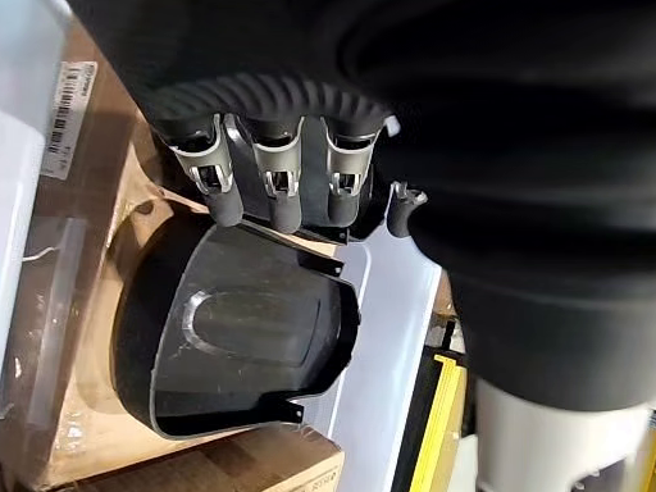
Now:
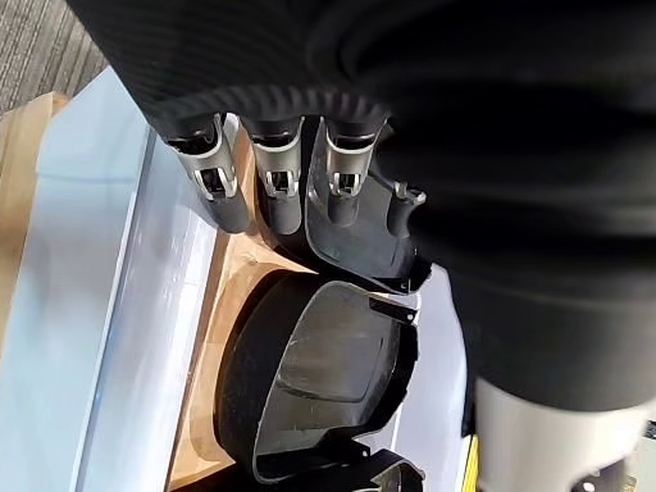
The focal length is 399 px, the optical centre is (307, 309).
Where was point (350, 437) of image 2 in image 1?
[285, 398]
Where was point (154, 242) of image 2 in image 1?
out of view
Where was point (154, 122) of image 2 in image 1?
on the gripper
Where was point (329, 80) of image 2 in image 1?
on the gripper
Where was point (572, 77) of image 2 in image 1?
on the gripper
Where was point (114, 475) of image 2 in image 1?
out of view
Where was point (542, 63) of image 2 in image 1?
on the gripper
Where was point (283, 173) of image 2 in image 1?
on the gripper
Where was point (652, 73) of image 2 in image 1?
on the gripper
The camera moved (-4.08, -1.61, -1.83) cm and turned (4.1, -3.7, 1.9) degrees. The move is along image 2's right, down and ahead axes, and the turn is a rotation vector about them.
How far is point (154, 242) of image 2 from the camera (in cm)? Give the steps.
Same point in image 1: out of view, so can't triangulate
Estimated depth ≈ 14.9 cm
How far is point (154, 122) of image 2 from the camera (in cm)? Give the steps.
Same point in image 1: it moves with the camera, so can't triangulate
Estimated depth ≈ 10.0 cm
